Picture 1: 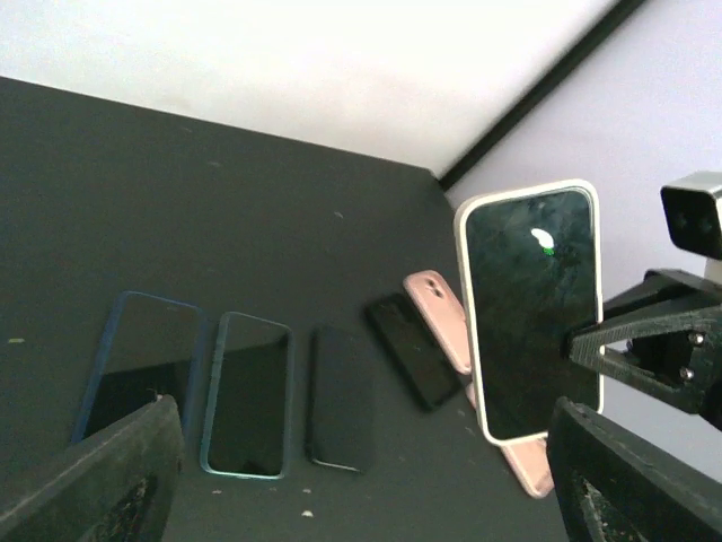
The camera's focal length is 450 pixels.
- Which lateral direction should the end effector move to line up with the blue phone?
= left
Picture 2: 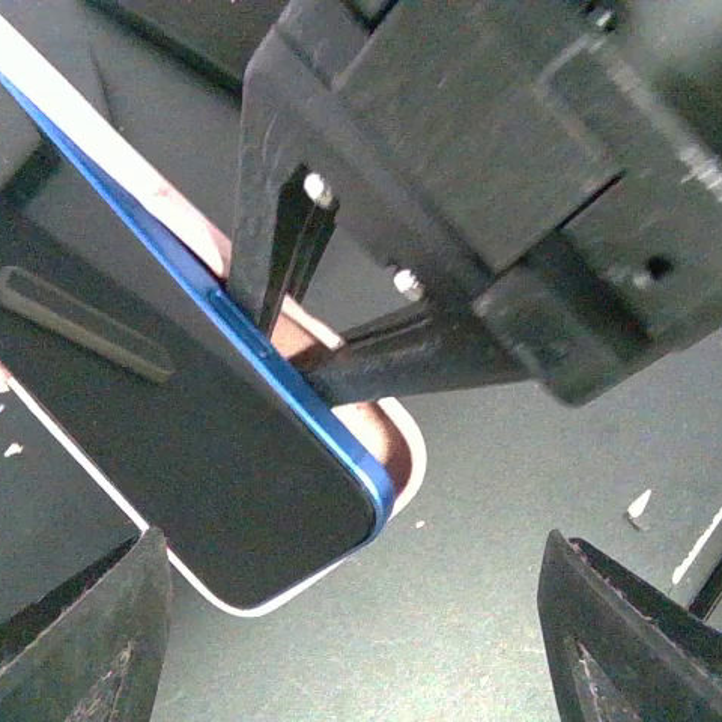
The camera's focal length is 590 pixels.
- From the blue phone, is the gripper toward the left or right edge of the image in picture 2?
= right
